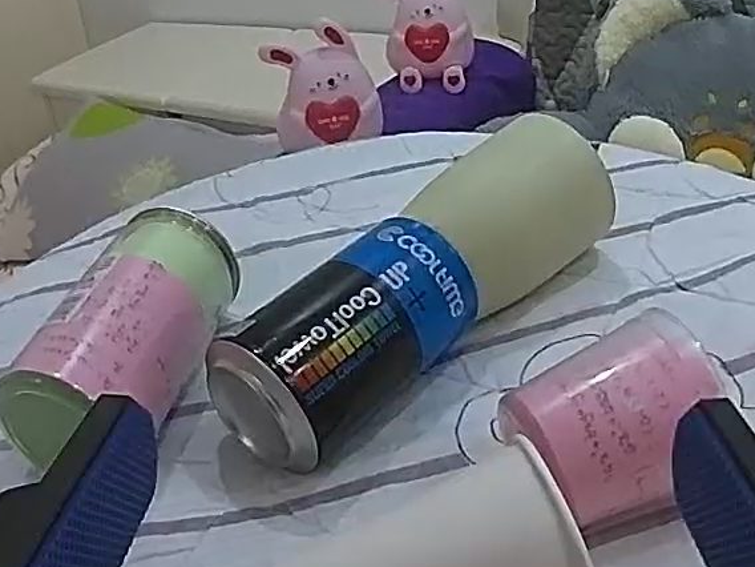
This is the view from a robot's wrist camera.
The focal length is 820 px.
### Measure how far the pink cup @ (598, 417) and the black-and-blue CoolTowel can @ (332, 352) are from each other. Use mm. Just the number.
106

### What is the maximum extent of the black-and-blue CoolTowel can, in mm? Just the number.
123

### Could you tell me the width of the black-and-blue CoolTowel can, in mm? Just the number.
62

